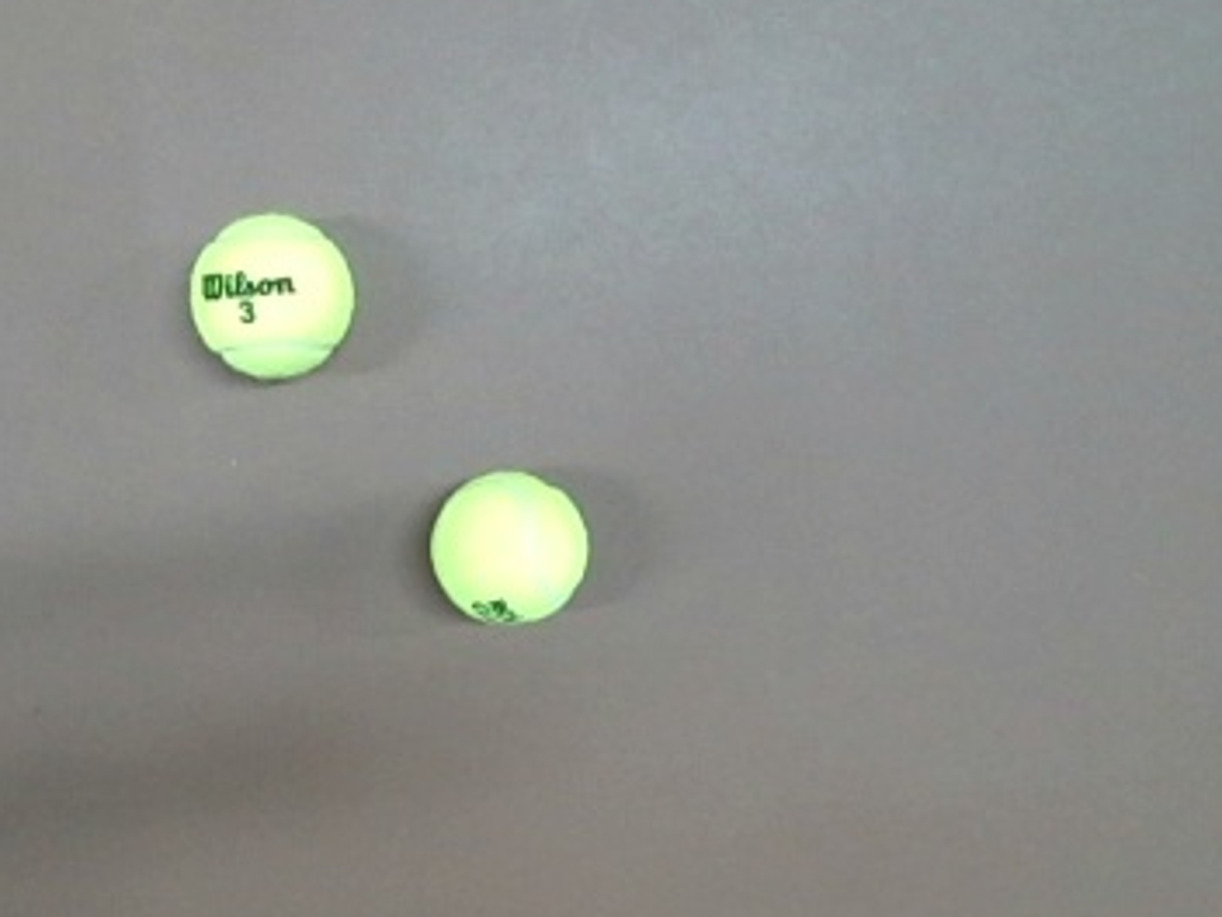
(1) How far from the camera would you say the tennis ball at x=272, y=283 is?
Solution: Around 54.1 centimetres.
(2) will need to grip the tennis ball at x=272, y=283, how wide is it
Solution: 6.5 centimetres, roughly.
